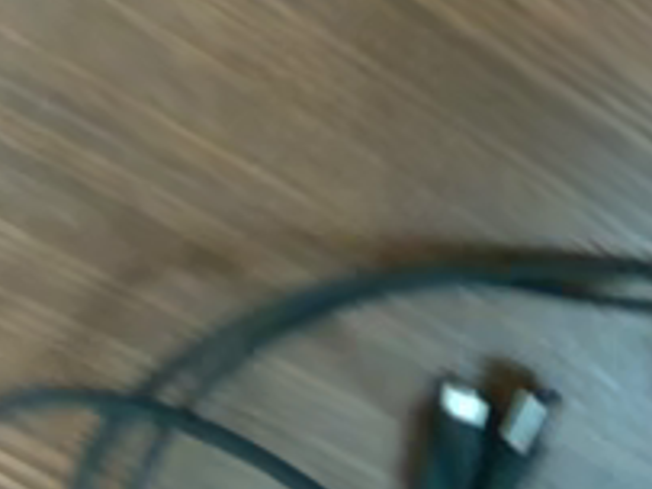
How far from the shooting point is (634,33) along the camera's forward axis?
0.716 feet

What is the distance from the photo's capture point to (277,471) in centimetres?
23.8

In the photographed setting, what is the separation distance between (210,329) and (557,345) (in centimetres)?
7.9

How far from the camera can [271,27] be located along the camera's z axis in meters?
0.202

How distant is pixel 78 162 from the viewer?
0.204 meters

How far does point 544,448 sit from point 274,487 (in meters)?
0.064

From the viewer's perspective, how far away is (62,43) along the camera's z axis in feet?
0.641

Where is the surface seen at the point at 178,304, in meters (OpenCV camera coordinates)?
(-0.032, 0.012, 0.219)

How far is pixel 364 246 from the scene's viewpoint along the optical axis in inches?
8.78

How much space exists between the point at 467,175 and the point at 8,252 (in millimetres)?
96

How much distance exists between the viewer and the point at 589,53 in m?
0.218

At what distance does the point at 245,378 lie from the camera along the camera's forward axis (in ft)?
0.749

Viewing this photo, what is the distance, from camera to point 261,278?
221 mm

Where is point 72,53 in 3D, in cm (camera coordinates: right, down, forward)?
(-4.9, -3.7, 19.6)

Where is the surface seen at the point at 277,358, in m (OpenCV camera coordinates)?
(-0.011, 0.025, 0.228)

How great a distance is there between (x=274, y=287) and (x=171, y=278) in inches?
0.87
